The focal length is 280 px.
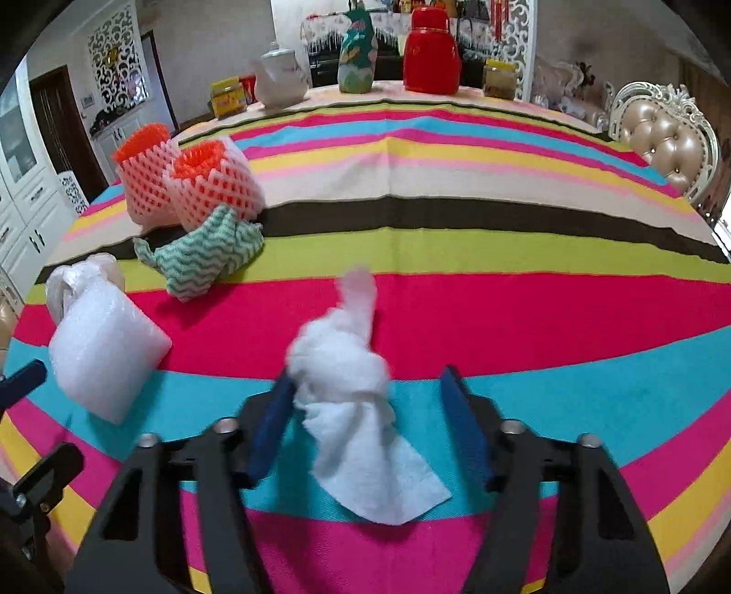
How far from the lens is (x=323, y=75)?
5.323ft

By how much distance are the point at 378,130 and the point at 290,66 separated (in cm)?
35.4

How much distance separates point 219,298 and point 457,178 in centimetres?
22.6

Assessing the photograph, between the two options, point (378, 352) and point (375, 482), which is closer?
point (375, 482)

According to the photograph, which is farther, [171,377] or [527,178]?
[527,178]

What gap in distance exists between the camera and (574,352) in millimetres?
125

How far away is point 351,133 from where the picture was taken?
33.1 centimetres

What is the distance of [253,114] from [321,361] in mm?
643

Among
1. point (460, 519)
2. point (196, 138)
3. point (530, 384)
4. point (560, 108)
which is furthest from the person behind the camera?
point (560, 108)

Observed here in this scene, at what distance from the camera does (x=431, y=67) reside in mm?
465

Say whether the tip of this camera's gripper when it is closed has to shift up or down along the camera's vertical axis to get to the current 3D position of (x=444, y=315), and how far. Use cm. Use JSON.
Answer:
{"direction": "up", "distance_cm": 2.9}

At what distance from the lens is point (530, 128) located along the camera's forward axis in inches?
14.49

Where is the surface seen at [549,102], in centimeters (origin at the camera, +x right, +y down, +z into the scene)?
(170.9, -187.9, 172.7)

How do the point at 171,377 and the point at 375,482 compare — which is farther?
the point at 171,377

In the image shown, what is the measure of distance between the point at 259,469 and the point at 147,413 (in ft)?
0.357

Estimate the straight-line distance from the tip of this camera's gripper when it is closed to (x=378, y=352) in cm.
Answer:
1.5

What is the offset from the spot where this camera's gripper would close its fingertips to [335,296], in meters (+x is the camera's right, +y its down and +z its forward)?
(-0.020, -0.040, 0.031)

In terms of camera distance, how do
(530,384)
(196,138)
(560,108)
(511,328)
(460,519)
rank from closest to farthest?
(460,519) < (530,384) < (511,328) < (196,138) < (560,108)

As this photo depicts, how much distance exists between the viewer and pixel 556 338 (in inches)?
5.22

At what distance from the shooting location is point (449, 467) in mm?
100

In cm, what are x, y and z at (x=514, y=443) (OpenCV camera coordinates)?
(4.1, 4.0, 6.5)

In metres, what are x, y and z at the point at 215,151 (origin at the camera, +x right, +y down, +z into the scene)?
(-0.116, -0.115, 0.168)

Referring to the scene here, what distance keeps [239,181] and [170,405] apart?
0.158m

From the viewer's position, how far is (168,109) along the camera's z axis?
2512mm

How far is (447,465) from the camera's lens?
0.330 feet

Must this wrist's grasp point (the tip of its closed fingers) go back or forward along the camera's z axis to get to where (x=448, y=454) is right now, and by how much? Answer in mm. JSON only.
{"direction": "back", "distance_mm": 25}

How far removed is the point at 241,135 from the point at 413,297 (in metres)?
0.451
